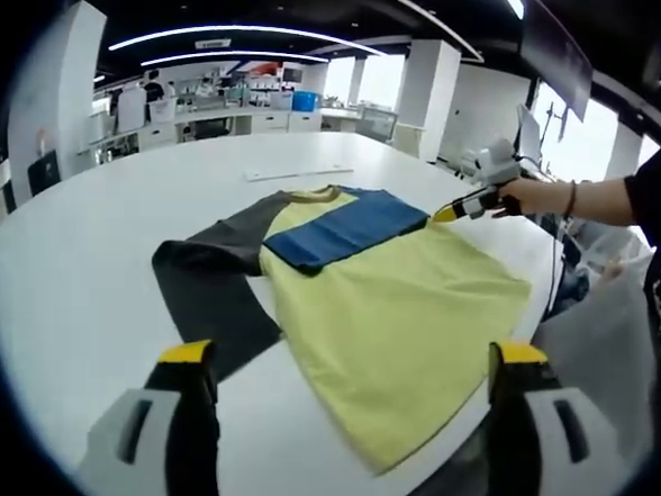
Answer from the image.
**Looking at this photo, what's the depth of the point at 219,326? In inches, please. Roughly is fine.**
Approx. 8 inches.

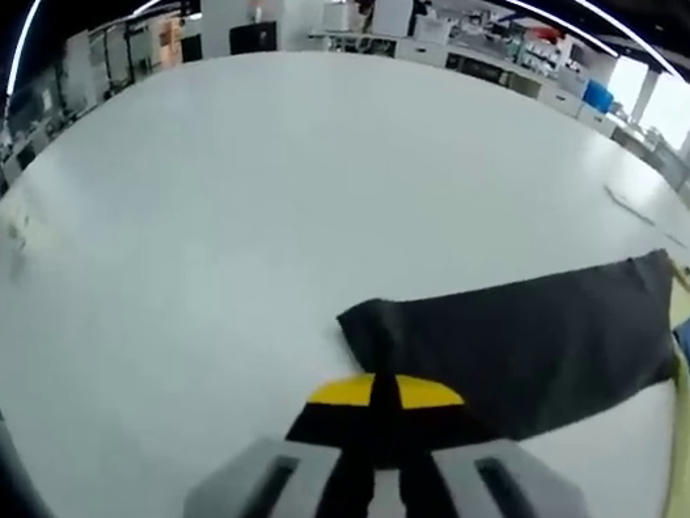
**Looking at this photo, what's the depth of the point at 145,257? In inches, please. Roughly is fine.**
Approx. 7 inches.

